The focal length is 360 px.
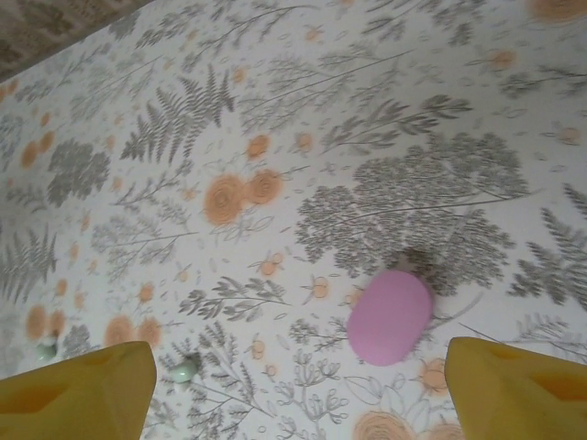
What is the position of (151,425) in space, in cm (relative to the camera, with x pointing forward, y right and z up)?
(30.6, -12.5, -17.8)

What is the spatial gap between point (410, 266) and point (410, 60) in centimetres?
15.1

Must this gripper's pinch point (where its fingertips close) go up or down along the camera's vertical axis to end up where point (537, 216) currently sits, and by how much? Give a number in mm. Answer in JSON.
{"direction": "up", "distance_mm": 37}

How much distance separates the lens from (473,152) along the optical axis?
0.230 meters

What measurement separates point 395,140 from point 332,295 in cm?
12.0

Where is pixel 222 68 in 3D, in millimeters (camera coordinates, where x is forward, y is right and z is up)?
(353, -73, 150)

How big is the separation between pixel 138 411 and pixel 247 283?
0.204 m

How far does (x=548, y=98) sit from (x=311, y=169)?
0.529 ft

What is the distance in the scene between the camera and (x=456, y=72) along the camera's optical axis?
246mm

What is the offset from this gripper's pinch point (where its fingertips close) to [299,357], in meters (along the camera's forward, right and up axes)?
(0.164, 0.001, -0.063)

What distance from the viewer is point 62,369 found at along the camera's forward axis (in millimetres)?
75

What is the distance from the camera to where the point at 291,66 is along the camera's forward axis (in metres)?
0.313

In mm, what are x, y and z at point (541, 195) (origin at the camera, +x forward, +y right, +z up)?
(208, 144, 14)

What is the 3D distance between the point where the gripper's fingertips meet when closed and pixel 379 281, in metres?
0.135

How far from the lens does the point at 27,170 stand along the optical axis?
49.2 cm

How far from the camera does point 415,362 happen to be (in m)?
0.222

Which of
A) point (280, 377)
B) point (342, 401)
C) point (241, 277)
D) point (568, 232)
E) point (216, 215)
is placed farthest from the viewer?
point (216, 215)

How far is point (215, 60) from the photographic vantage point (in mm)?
360

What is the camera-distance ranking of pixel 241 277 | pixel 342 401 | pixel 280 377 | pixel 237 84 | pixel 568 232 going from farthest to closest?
pixel 237 84, pixel 241 277, pixel 280 377, pixel 342 401, pixel 568 232

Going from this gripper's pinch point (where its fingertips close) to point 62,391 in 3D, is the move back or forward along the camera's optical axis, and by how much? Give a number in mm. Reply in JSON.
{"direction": "back", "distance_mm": 25}

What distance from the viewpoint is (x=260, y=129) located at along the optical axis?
1.033ft

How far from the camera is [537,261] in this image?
203 millimetres

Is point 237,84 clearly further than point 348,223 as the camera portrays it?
Yes

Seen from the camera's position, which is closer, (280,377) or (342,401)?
(342,401)

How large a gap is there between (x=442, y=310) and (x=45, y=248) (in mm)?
453

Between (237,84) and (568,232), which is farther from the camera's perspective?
(237,84)

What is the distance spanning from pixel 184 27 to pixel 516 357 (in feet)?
1.427
